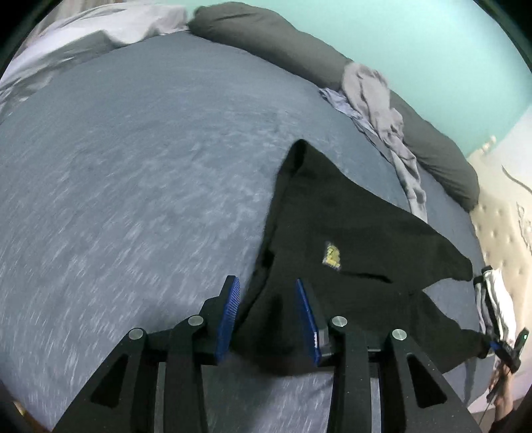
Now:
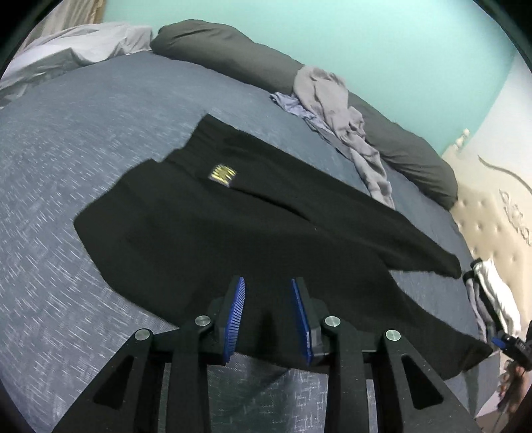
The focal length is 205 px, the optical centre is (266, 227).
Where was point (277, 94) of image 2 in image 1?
[326, 90]
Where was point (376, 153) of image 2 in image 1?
[413, 158]
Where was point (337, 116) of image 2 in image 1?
[381, 117]
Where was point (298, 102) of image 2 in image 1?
[346, 100]
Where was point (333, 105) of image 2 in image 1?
[378, 105]
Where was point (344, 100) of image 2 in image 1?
[387, 100]
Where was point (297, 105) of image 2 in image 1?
[345, 103]
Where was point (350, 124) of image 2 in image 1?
[391, 126]
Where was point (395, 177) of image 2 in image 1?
[425, 178]
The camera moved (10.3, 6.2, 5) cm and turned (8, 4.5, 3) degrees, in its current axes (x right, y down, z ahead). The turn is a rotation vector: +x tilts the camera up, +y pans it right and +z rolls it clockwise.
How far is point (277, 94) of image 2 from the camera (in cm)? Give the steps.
Match in image 1: (326, 90)
Lens distortion: too large to triangulate
Depth ~ 62.8 cm
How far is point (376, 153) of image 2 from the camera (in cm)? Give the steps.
Match in image 1: (413, 158)
Lens distortion: too large to triangulate
Depth ~ 63.2 cm
